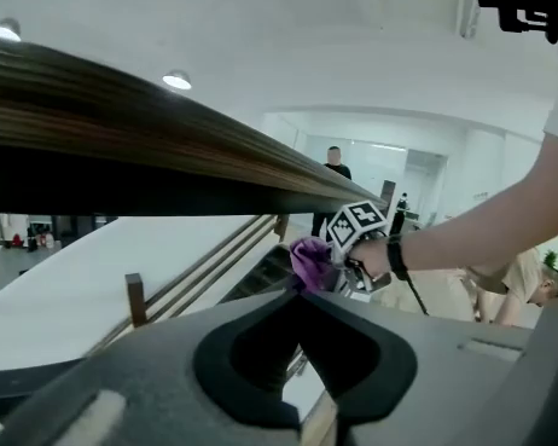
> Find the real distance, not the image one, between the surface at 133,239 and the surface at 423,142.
approx 4.62 m
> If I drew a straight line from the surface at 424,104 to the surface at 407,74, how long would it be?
Just about 0.46 m.
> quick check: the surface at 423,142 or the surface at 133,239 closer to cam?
That's the surface at 133,239.
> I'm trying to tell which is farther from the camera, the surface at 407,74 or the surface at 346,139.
The farther one is the surface at 346,139.
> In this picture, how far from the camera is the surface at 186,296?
Around 1.85 m.
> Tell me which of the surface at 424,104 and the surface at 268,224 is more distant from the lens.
I think the surface at 268,224.
